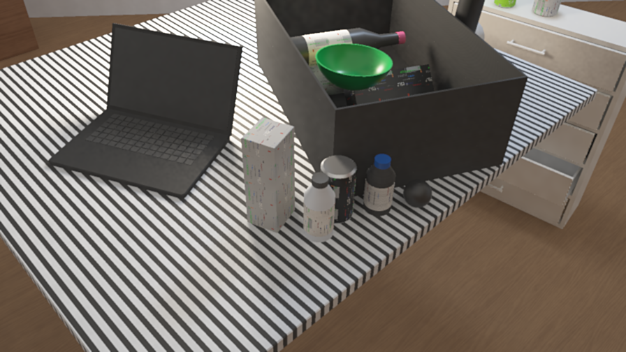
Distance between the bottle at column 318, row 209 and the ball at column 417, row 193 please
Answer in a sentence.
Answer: The bottle at column 318, row 209 and the ball at column 417, row 193 are 8.4 in apart.
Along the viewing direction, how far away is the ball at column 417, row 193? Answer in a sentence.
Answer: The ball at column 417, row 193 sits 43.0 in from the camera.
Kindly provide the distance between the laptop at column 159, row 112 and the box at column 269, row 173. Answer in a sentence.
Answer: The direct distance between the laptop at column 159, row 112 and the box at column 269, row 173 works out to 18.4 in.
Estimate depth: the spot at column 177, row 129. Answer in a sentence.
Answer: Along the camera's viewing axis, the spot at column 177, row 129 is 51.1 in out.
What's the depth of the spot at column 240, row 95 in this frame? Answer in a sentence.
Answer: The camera's distance to the spot at column 240, row 95 comes out to 56.7 in.
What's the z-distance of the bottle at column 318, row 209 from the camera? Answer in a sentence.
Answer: From the viewpoint of this photo, the bottle at column 318, row 209 is 39.3 in away.
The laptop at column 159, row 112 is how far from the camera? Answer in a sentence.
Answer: The laptop at column 159, row 112 appears at a camera distance of 52.1 in.
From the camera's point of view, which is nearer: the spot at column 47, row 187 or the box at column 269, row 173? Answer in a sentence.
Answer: Between the spot at column 47, row 187 and the box at column 269, row 173, the lens is nearest to the box at column 269, row 173.
